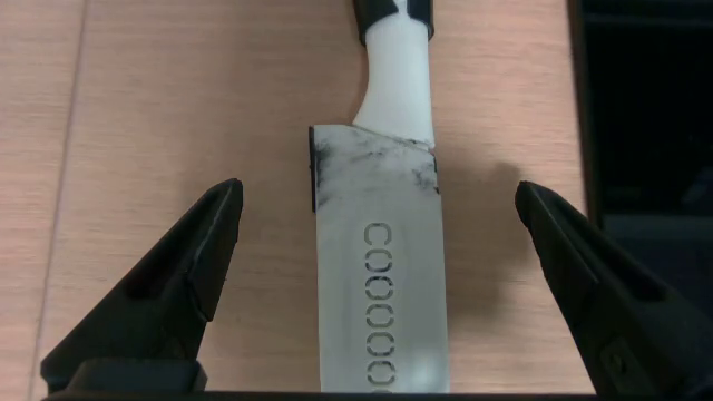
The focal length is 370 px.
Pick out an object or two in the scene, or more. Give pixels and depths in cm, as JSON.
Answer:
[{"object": "blade", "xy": [377, 277], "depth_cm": 12.2}]

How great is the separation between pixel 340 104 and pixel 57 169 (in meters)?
0.12

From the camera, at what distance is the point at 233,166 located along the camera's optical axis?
0.490 feet

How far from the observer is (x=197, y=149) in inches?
5.89

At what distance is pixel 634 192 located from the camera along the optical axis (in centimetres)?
14.7

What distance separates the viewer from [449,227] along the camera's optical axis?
148mm

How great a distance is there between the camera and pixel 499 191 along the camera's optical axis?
0.15 metres

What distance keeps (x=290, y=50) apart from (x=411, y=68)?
0.178 feet

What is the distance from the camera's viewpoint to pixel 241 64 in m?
0.15

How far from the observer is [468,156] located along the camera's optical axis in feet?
0.50

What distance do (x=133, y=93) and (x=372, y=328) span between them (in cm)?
13.5

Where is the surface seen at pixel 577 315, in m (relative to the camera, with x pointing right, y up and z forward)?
(0.058, -0.030, 0.094)

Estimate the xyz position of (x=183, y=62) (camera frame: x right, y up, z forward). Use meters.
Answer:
(-0.073, 0.058, 0.153)

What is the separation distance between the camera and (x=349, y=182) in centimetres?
12.7
